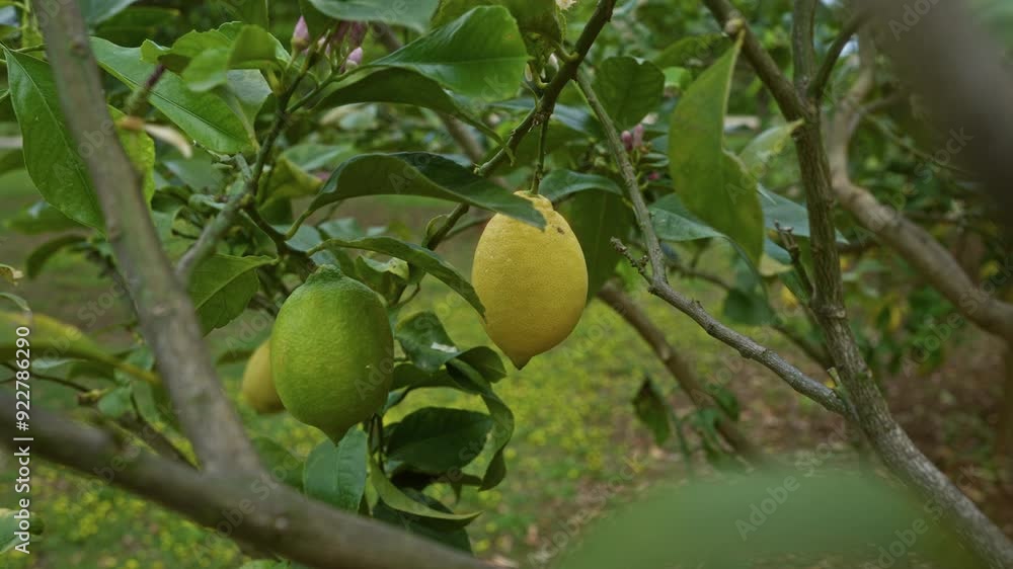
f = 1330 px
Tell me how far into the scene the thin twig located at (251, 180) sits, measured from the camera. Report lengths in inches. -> The depth is 24.7 inches.
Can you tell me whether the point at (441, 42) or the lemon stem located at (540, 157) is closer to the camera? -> The point at (441, 42) sits closer.
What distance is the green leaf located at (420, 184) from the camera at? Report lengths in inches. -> The green leaf located at (420, 184) sits about 24.0 inches away.
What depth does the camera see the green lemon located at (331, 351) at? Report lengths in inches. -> That's 26.4 inches.
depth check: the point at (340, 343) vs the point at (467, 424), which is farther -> The point at (467, 424) sits farther back.
